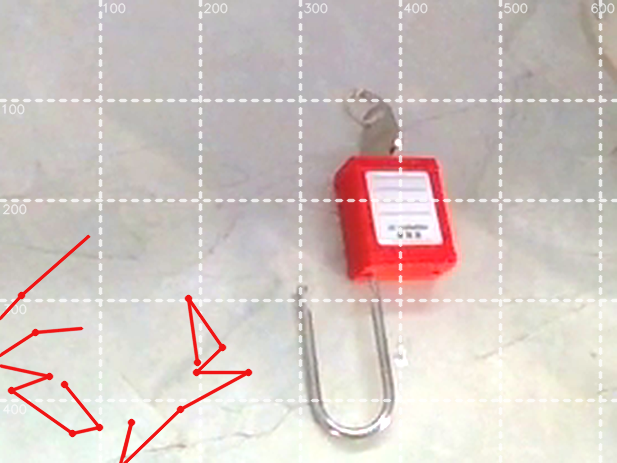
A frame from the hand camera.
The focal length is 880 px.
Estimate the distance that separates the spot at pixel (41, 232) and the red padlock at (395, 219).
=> 12.9 cm
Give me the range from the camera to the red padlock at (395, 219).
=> 33.3 cm
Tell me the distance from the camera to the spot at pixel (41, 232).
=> 30.9 cm
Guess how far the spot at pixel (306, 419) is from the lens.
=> 31.4 cm
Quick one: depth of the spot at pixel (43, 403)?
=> 28.8 cm
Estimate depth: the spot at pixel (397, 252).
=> 32.8 cm
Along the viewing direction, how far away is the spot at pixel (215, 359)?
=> 31.2 cm
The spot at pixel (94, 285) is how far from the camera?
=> 30.8 cm
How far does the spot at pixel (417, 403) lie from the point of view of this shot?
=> 33.0 cm
